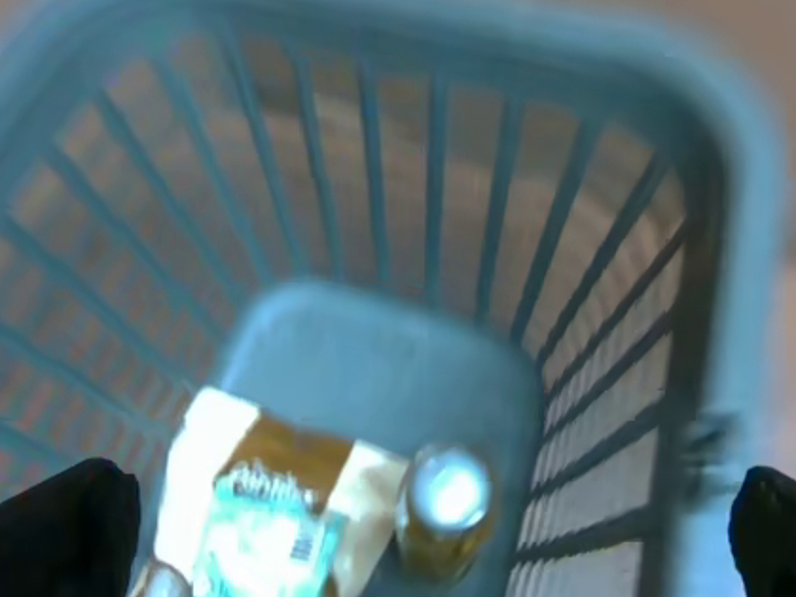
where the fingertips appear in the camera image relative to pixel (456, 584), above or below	above
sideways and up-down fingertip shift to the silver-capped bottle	1 centimetre right / 11 centimetres down
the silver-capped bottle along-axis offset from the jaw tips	11 centimetres
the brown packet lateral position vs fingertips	12 centimetres left
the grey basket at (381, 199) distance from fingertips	28 centimetres
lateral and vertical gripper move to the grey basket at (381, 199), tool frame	3 centimetres left; 5 centimetres down
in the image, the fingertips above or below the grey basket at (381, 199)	below
